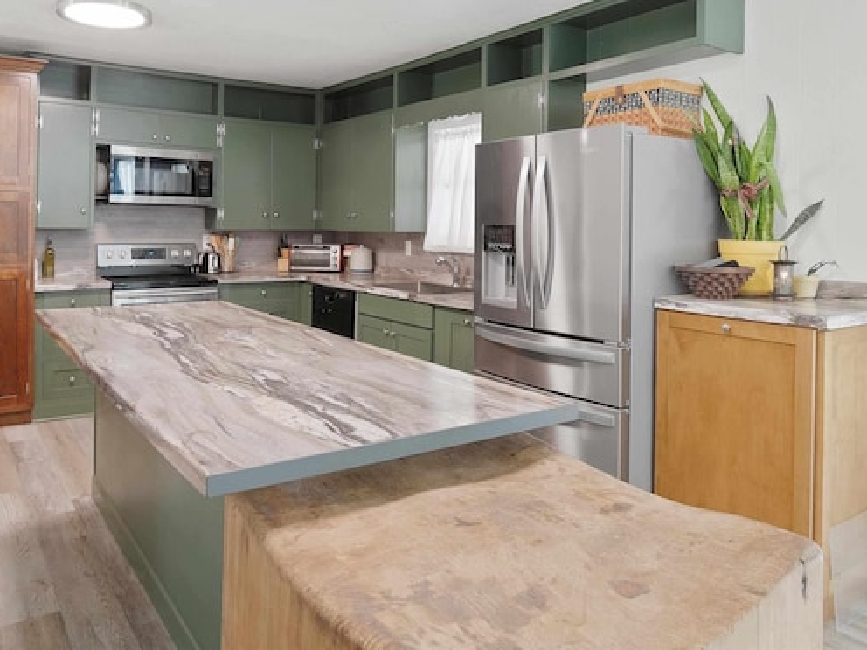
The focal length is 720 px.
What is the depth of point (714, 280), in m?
2.887
